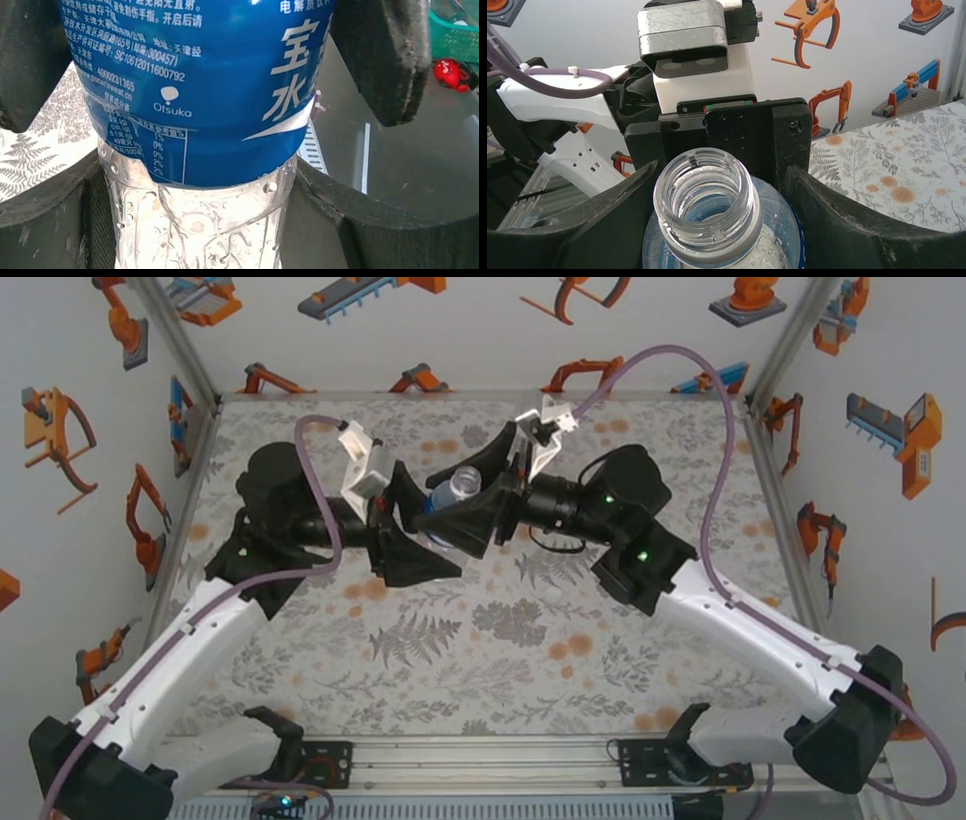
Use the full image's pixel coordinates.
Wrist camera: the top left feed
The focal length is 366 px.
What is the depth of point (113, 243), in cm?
11.9
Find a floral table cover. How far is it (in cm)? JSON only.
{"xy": [30, 156], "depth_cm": 50.4}
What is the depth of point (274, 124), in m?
0.08
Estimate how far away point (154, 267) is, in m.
0.11
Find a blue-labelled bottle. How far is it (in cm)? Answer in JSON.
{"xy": [197, 71], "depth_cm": 6.6}
